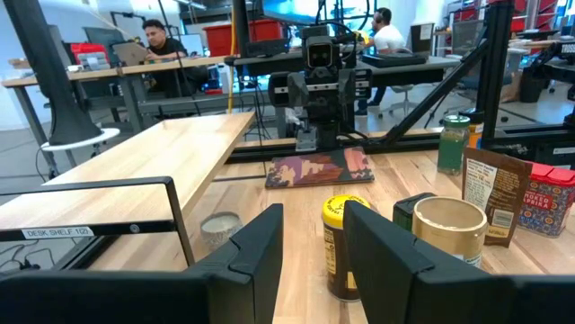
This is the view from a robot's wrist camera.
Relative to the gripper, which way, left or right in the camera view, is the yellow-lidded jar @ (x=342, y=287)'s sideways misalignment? Right.
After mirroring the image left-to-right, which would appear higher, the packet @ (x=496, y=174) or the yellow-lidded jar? The packet.
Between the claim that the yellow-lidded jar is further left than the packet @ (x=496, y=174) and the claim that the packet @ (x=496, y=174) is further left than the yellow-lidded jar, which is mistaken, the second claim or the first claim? The second claim.
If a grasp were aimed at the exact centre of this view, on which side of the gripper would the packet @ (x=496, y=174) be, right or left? Right.
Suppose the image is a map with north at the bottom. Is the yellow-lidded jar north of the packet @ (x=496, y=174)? Yes.
